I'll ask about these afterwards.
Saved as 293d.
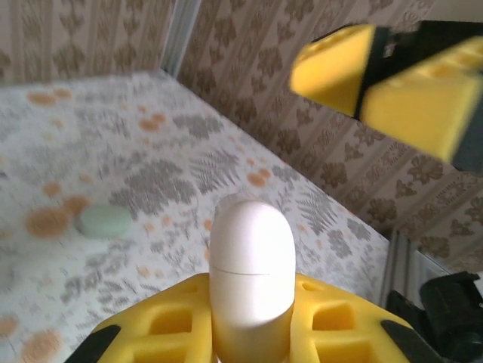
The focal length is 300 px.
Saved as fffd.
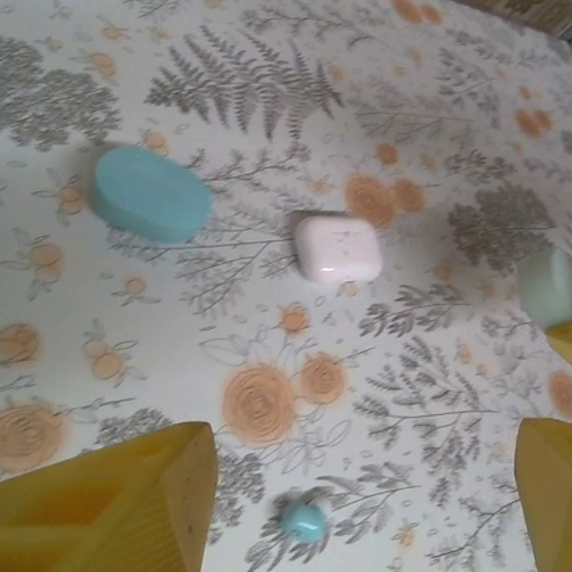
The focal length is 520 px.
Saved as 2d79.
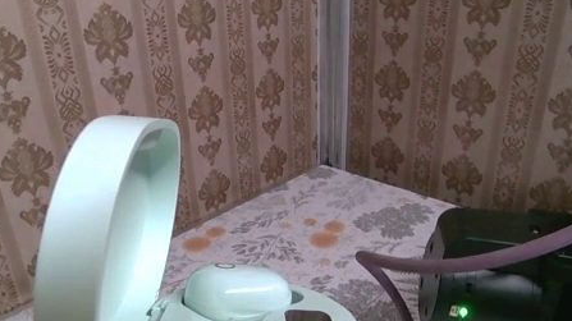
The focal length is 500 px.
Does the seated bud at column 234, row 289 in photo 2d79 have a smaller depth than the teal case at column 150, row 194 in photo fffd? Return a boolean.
true

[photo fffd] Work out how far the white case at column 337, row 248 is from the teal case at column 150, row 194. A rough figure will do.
113 mm

